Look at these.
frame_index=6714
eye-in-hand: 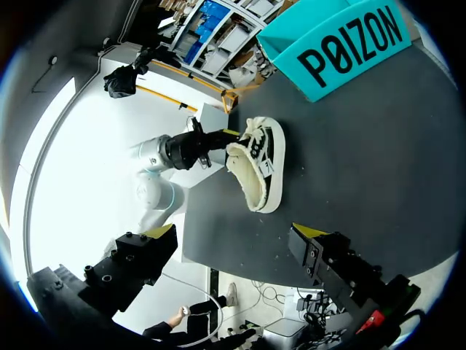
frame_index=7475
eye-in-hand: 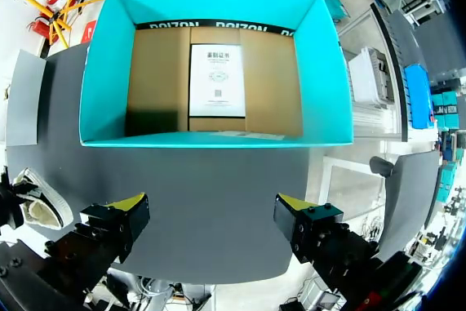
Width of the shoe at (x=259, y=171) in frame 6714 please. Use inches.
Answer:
5.6 inches
